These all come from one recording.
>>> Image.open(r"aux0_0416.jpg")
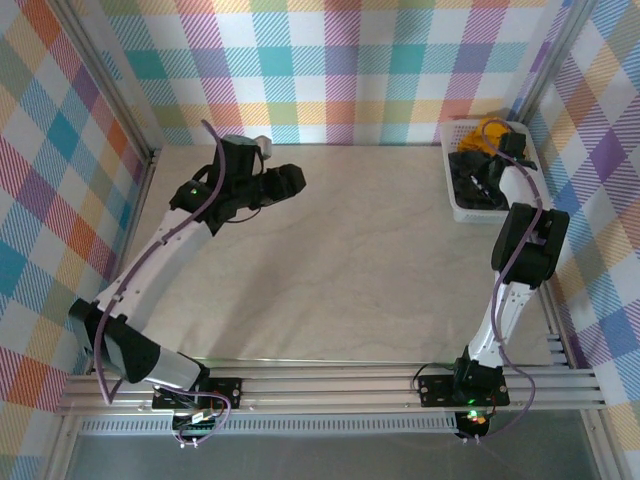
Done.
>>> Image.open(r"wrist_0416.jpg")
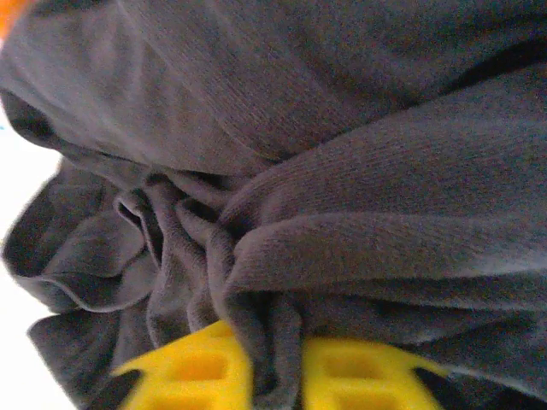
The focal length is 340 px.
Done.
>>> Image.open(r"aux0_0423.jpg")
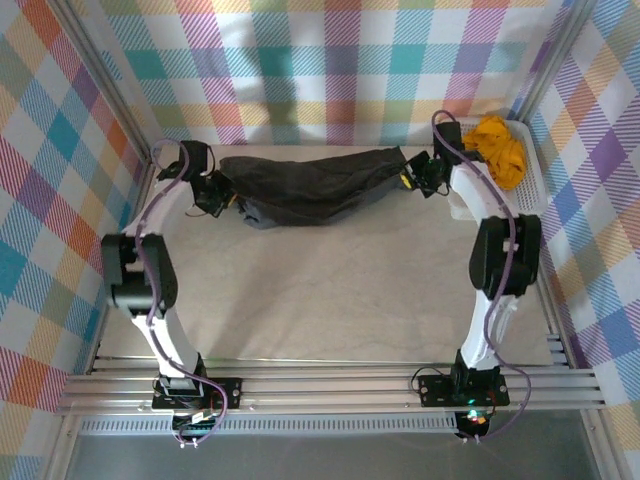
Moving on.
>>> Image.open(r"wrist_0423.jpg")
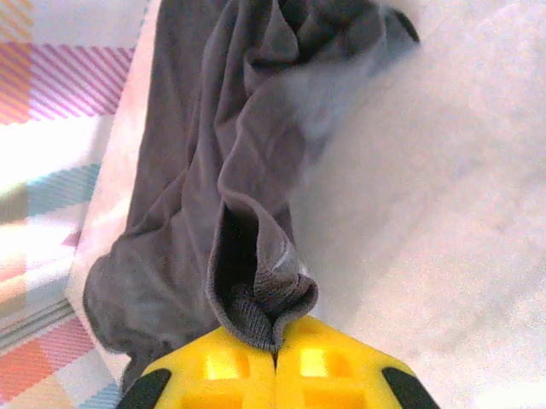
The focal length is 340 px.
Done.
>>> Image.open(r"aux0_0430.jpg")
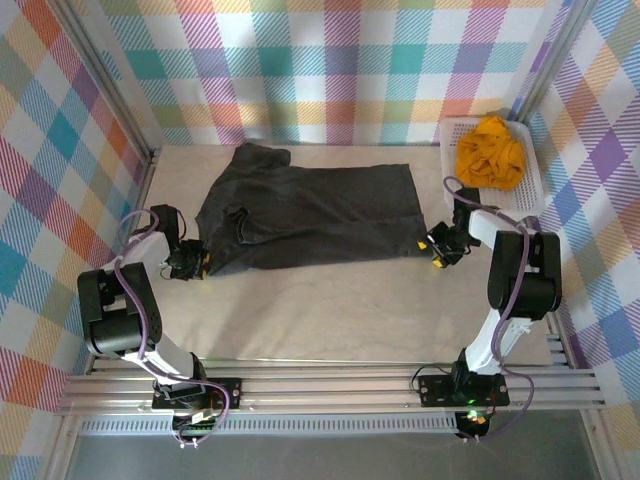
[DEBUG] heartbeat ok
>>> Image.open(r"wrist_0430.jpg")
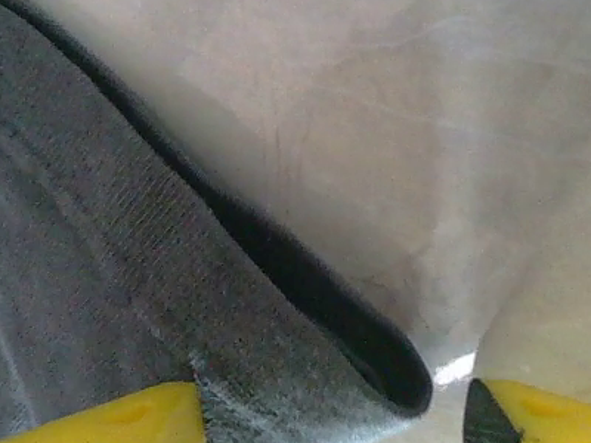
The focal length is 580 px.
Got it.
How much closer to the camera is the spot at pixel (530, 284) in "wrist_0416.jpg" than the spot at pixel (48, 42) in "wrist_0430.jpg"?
2.6 cm.

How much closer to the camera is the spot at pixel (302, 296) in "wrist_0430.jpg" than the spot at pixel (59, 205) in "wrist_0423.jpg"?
36.7 cm.

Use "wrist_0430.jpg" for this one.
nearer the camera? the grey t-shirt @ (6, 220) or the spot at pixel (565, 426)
The spot at pixel (565, 426).

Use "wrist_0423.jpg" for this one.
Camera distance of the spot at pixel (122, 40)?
30.8 cm.

